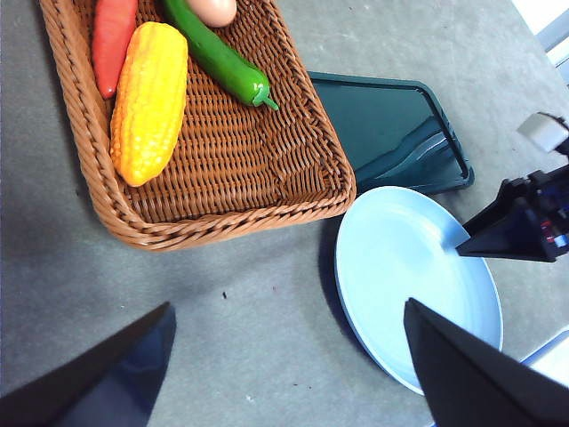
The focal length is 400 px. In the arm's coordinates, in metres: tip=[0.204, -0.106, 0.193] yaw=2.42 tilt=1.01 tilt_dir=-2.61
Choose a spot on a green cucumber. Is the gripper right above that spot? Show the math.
Green cucumber: pixel (218, 55)
Where the gripper would land: (169, 400)
Offset right in the picture ~ -0.012 m, after correcting for the viewing angle (in raw pixels, the point is right of the landing spot)
Offset up in the picture ~ 0.268 m
Picture right, in the arm's axes = (cos(yaw), sin(yaw)) = (cos(2.42), sin(2.42)) = (-0.751, 0.661)
Picture up, in the arm's axes = (-sin(yaw), cos(yaw)) = (-0.661, -0.751)
Move = offset right * picture right + offset up * picture up = -0.012 * (-0.751, 0.661) + 0.268 * (-0.661, -0.751) = (-0.168, -0.209) m
Goal = tip + move = (0.204, -0.106) + (-0.168, -0.209) = (0.036, -0.315) m
Distance to move = sqrt((-0.168)**2 + (-0.209)**2) = 0.268 m
Lined up (within 0.02 m)? 0.268 >= 0.02, so no
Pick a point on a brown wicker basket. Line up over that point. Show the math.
Brown wicker basket: pixel (214, 227)
Where the gripper would land: (169, 400)
Offset right in the picture ~ -0.001 m
Offset up in the picture ~ 0.088 m
Picture right, in the arm's axes = (cos(yaw), sin(yaw)) = (cos(2.42), sin(2.42)) = (-0.751, 0.661)
Picture up, in the arm's axes = (-sin(yaw), cos(yaw)) = (-0.661, -0.751)
Move = offset right * picture right + offset up * picture up = -0.001 * (-0.751, 0.661) + 0.088 * (-0.661, -0.751) = (-0.057, -0.067) m
Goal = tip + move = (0.204, -0.106) + (-0.057, -0.067) = (0.147, -0.173) m
Distance to move = sqrt((-0.057)**2 + (-0.067)**2) = 0.088 m
Already lined up (within 0.02 m)? 0.088 >= 0.02, so no
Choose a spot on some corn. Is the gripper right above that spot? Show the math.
Corn: pixel (149, 100)
Where the gripper would land: (169, 400)
Offset right in the picture ~ -0.056 m
Offset up in the picture ~ 0.172 m
Picture right, in the arm's axes = (cos(yaw), sin(yaw)) = (cos(2.42), sin(2.42)) = (-0.751, 0.661)
Picture up, in the arm's axes = (-sin(yaw), cos(yaw)) = (-0.661, -0.751)
Move = offset right * picture right + offset up * picture up = -0.056 * (-0.751, 0.661) + 0.172 * (-0.661, -0.751) = (-0.072, -0.166) m
Goal = tip + move = (0.204, -0.106) + (-0.072, -0.166) = (0.132, -0.272) m
Distance to move = sqrt((-0.072)**2 + (-0.166)**2) = 0.181 m
Lined up (within 0.02 m)? 0.181 >= 0.02, so no
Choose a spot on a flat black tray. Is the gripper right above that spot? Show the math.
Flat black tray: pixel (382, 116)
Where the gripper would land: (169, 400)
Offset right in the picture ~ 0.205 m
Offset up in the picture ~ 0.331 m
Picture right, in the arm's axes = (cos(yaw), sin(yaw)) = (cos(2.42), sin(2.42)) = (-0.751, 0.661)
Picture up, in the arm's axes = (-sin(yaw), cos(yaw)) = (-0.661, -0.751)
Move = offset right * picture right + offset up * picture up = 0.205 * (-0.751, 0.661) + 0.331 * (-0.661, -0.751) = (-0.373, -0.113) m
Goal = tip + move = (0.204, -0.106) + (-0.373, -0.113) = (-0.169, -0.219) m
Distance to move = sqrt((-0.373)**2 + (-0.113)**2) = 0.390 m
Lined up (within 0.02 m)? 0.390 >= 0.02, so no
